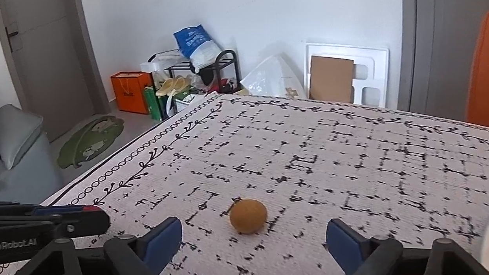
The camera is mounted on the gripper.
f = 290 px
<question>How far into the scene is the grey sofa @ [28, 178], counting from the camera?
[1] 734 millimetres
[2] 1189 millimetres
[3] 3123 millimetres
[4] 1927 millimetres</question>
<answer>[2] 1189 millimetres</answer>
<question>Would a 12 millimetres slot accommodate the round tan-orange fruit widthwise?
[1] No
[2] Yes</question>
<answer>[1] No</answer>
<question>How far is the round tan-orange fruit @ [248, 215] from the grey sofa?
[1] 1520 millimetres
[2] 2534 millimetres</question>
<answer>[1] 1520 millimetres</answer>
